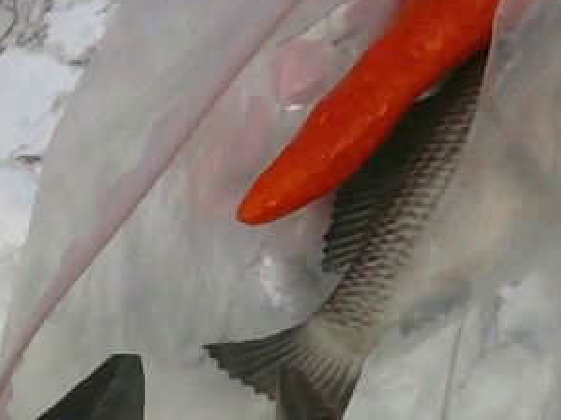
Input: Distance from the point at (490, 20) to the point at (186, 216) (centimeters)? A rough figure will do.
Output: Roughly 13 cm in a straight line.
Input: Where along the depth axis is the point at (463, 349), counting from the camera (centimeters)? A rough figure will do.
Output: It's about 30 cm away.
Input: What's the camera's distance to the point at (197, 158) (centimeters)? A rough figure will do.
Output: That's 28 cm.
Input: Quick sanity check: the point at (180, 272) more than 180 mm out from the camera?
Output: yes
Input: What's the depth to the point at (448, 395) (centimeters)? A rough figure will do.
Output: The point at (448, 395) sits about 30 cm away.
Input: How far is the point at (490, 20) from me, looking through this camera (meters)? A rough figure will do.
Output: It's about 0.28 m away.
